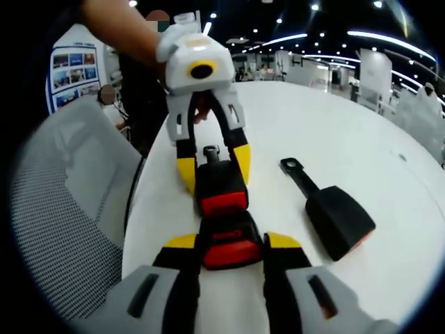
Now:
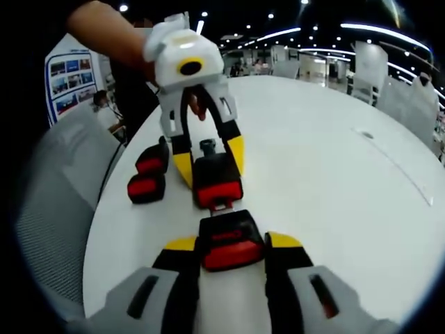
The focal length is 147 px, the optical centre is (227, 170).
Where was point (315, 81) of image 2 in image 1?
[317, 87]
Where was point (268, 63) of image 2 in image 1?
[273, 68]
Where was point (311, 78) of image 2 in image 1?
[313, 84]
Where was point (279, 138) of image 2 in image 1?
[349, 162]
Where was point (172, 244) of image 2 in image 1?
on the gripper
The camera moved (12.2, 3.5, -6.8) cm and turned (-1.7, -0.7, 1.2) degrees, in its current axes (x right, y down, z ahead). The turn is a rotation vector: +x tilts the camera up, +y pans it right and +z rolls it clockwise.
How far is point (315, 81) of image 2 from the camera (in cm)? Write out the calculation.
Same point in image 1: (317, 87)
Lens distortion: too large to triangulate
Depth by eye: about 420.2 cm
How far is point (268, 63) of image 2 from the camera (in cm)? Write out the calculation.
Same point in image 1: (273, 68)
Lens distortion: too large to triangulate
Depth by eye: about 451.2 cm
